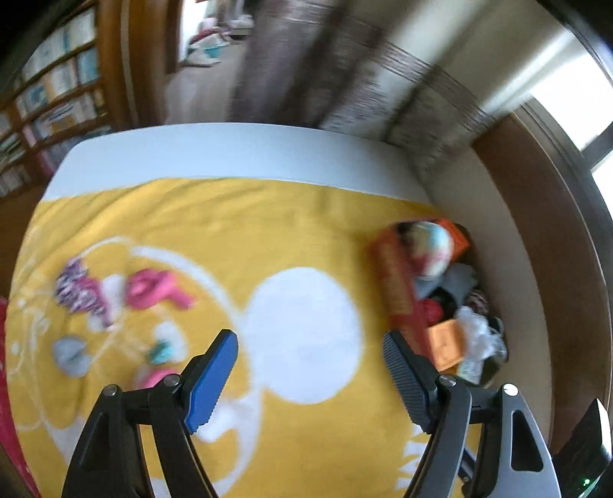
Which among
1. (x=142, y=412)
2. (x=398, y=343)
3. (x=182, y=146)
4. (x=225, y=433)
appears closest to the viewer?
(x=142, y=412)

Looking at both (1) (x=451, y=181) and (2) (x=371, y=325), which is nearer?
(2) (x=371, y=325)

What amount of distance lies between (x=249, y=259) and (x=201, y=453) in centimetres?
23.0

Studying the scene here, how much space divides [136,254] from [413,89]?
1.700 ft

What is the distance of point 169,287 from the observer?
209mm

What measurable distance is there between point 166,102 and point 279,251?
5.506 ft

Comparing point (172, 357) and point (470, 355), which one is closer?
point (172, 357)

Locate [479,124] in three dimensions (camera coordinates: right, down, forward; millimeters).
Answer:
(275, -236, 255)

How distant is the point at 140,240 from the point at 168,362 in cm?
15.3

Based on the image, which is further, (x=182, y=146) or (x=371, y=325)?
(x=182, y=146)

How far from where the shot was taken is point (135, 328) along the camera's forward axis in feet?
0.65

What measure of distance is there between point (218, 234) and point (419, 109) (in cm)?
43.7

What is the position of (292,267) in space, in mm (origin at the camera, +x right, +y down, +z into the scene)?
(-22, -2, 282)

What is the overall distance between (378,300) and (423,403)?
23.5cm

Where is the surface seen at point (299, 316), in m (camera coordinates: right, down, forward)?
(-0.013, 0.053, 0.261)

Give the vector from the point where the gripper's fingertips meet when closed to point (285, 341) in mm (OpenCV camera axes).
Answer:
(-27, 42, 114)

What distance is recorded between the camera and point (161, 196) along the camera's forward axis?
0.881 ft

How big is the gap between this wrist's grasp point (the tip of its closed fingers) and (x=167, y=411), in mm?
89

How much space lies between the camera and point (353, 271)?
0.994 feet

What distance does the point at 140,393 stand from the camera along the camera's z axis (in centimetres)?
6.2

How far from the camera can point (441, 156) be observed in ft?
1.16

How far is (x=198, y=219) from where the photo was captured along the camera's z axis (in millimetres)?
272

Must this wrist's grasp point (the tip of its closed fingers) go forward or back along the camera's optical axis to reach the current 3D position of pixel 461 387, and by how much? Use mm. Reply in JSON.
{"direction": "back", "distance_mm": 67}

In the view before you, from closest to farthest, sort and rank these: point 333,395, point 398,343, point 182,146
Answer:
point 398,343, point 333,395, point 182,146

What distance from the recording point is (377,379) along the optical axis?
0.25m

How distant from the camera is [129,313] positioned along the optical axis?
20.2 cm

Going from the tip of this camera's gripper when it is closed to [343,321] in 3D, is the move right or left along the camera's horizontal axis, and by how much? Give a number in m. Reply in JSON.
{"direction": "right", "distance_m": 0.039}
